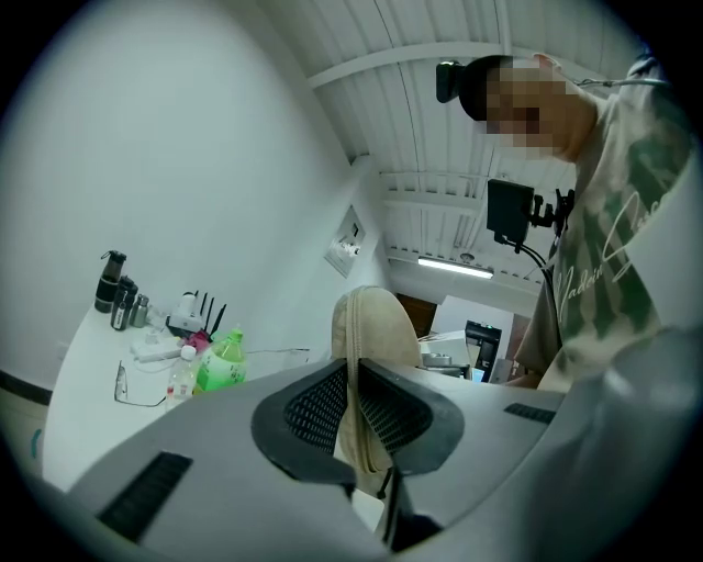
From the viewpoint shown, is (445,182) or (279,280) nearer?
(279,280)

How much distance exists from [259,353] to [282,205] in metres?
1.06

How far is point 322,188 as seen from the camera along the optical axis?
4.518 feet

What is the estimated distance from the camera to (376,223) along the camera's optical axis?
80.93 inches

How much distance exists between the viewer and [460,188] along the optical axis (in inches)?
60.48

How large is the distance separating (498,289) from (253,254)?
434.3cm

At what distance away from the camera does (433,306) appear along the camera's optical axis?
4.67m

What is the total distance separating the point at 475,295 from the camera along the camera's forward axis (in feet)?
10.48

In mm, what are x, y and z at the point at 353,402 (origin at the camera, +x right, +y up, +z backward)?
(2, -84, -99)

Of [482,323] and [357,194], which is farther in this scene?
[482,323]

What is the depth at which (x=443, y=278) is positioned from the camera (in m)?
3.44

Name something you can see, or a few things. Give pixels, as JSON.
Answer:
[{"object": "case", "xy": [369, 330]}]

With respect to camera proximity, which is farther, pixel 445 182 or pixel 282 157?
pixel 445 182

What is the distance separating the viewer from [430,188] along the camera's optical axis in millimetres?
1753

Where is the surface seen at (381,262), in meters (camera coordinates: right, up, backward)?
(0.647, 0.346, -3.311)

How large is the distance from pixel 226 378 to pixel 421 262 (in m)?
2.78

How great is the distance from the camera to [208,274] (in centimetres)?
78.6

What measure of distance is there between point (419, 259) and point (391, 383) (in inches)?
109.92
